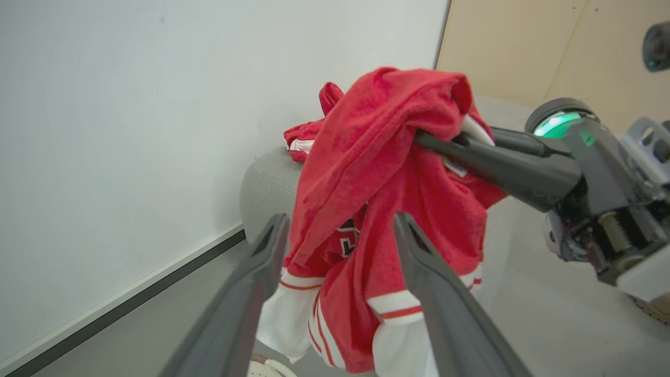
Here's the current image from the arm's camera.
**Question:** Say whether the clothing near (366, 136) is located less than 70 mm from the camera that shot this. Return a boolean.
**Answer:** False

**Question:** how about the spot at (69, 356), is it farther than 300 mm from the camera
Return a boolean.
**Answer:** True

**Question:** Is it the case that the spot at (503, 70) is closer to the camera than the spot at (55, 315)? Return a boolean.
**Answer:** False

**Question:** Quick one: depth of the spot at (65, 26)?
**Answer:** 366 mm.

